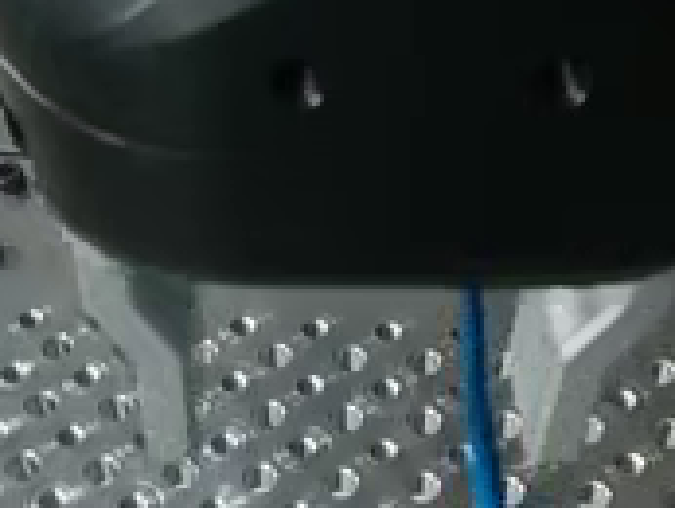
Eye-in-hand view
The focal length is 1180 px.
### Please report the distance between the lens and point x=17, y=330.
roughly 325 mm

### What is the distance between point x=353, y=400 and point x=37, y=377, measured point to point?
roughly 85 mm

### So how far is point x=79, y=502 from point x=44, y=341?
roughly 56 mm

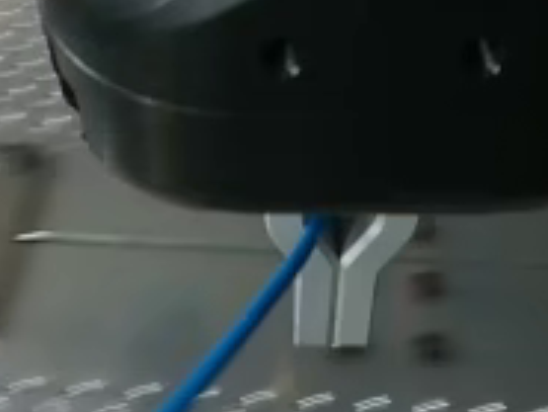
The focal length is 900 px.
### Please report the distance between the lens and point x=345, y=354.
roughly 321 mm

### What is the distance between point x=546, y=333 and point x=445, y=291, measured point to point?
roughly 40 mm

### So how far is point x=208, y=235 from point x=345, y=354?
roughly 77 mm

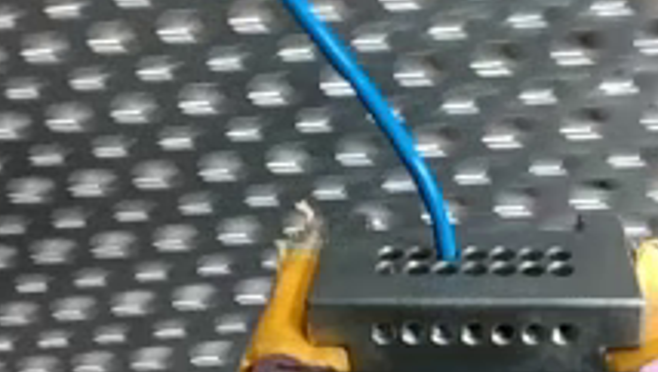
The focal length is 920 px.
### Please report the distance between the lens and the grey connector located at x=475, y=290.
roughly 114 mm

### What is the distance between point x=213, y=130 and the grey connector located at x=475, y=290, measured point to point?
roughly 154 mm

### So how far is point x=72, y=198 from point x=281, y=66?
roughly 78 mm

